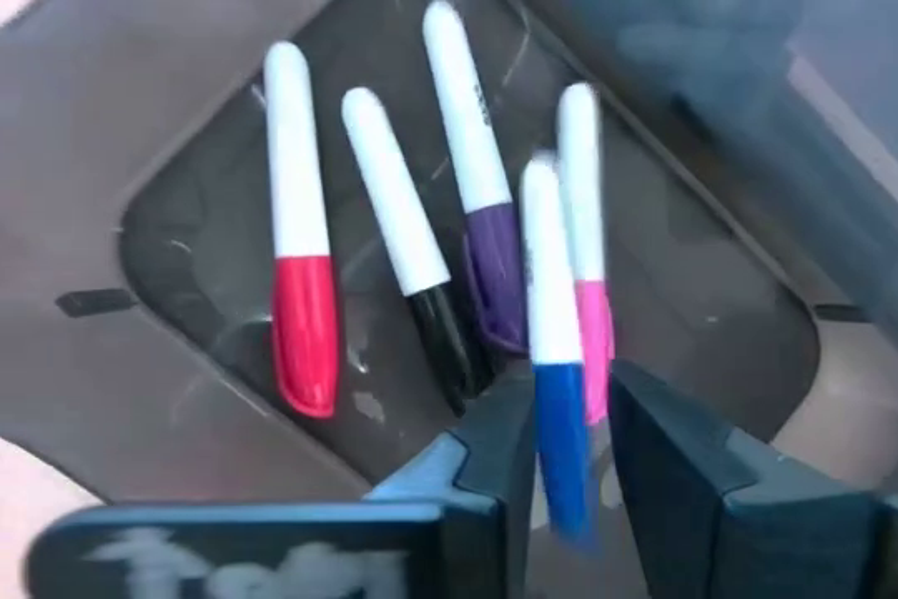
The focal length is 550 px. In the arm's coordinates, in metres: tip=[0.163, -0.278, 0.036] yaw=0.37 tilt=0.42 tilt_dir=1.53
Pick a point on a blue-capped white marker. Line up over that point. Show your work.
Blue-capped white marker: pixel (552, 335)
Going straight down, the gripper lands at: (579, 387)
Error right in the picture: about -0.005 m
Error up in the picture: about 0.010 m
Picture right, in the arm's axes = (cos(yaw), sin(yaw)) = (cos(0.37), sin(0.37)) = (0.932, 0.362)
Picture up, in the arm's axes = (-sin(yaw), cos(yaw)) = (-0.362, 0.932)
Move = error right * picture right + error up * picture up = -0.005 * (0.932, 0.362) + 0.010 * (-0.362, 0.932) = (-0.008, 0.008) m
Goal = tip + move = (0.163, -0.278) + (-0.008, 0.008) = (0.155, -0.270) m
Length of the move = sqrt((-0.008)^2 + 0.008^2) = 0.011 m
Lined up to begin with (within 0.02 m)? 0.011 < 0.02, so yes
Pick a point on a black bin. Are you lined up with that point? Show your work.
Black bin: pixel (202, 218)
Going straight down, the gripper lands at: (579, 387)
Error right in the picture: about -0.088 m
Error up in the picture: about 0.038 m
Picture right, in the arm's axes = (cos(yaw), sin(yaw)) = (cos(0.37), sin(0.37)) = (0.932, 0.362)
Picture up, in the arm's axes = (-sin(yaw), cos(yaw)) = (-0.362, 0.932)
Move = error right * picture right + error up * picture up = -0.088 * (0.932, 0.362) + 0.038 * (-0.362, 0.932) = (-0.096, 0.004) m
Goal = tip + move = (0.163, -0.278) + (-0.096, 0.004) = (0.067, -0.274) m
Length of the move = sqrt((-0.096)^2 + 0.004^2) = 0.096 m
Lined up (within 0.02 m)? 0.096 >= 0.02, so no
